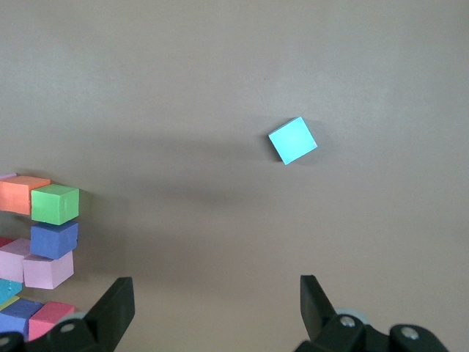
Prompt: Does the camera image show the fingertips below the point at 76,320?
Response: Nope.

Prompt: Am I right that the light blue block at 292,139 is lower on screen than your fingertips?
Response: Nope.

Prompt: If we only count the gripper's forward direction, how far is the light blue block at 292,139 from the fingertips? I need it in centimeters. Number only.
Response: 31.8

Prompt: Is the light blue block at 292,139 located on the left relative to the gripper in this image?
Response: Nope.

